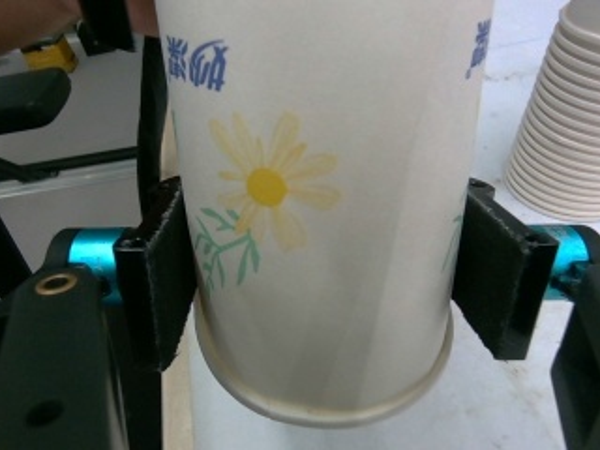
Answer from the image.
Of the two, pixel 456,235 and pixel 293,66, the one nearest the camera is pixel 293,66.
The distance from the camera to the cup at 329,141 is 6.5 cm.
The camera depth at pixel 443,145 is 7.1 cm.
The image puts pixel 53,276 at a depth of 7.0 cm.
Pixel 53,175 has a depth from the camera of 141.9 cm.
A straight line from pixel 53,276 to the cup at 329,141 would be 5.3 cm long.
